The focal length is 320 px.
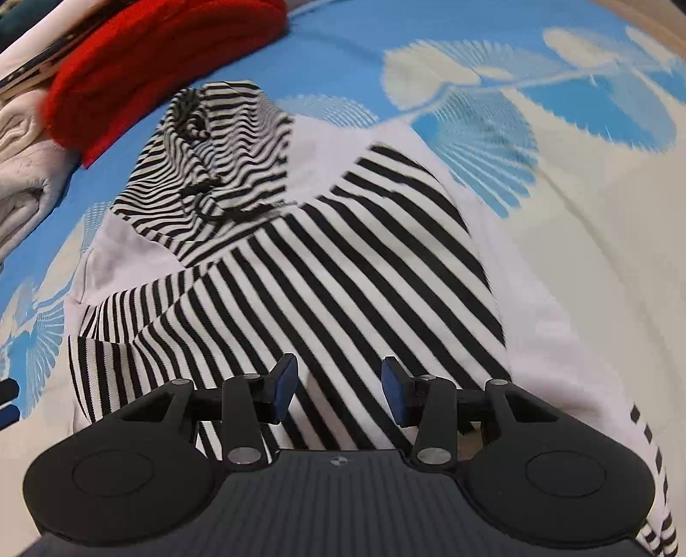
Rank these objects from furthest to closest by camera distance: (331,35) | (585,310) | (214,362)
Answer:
(331,35) → (214,362) → (585,310)

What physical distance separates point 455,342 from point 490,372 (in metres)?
0.027

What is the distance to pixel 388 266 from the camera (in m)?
0.201

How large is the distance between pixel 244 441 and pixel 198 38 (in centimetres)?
71.7

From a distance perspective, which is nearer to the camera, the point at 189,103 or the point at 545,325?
the point at 545,325

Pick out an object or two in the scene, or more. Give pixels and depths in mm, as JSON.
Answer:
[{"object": "striped sleeve", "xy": [343, 278], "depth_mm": 210}, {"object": "hood", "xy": [222, 162], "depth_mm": 331}]

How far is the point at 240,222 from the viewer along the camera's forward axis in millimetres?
280

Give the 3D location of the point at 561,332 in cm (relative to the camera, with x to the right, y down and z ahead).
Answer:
(13.6, 3.3, 16.6)

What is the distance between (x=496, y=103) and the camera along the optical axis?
0.282 meters

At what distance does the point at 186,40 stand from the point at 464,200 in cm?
63.7

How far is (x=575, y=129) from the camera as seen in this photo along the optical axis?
0.792 ft

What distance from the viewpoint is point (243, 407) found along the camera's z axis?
0.076 meters

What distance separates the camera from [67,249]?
1.286 feet

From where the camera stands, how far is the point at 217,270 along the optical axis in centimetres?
24.0

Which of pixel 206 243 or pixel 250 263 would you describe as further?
pixel 206 243

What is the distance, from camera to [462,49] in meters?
0.353

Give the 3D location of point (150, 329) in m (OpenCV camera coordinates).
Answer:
(-0.157, 0.041, 0.228)

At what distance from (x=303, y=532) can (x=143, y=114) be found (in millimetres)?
786
